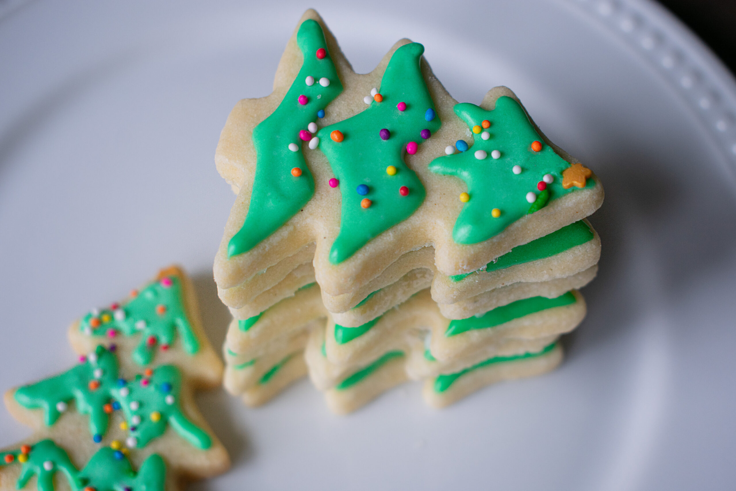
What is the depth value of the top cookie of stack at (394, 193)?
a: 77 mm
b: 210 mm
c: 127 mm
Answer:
b
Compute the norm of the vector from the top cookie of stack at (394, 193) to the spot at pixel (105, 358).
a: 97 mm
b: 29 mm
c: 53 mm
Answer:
a
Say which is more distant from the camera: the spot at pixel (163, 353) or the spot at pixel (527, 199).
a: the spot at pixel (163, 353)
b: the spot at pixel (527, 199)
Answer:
a
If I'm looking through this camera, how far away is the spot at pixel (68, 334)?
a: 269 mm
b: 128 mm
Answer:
a
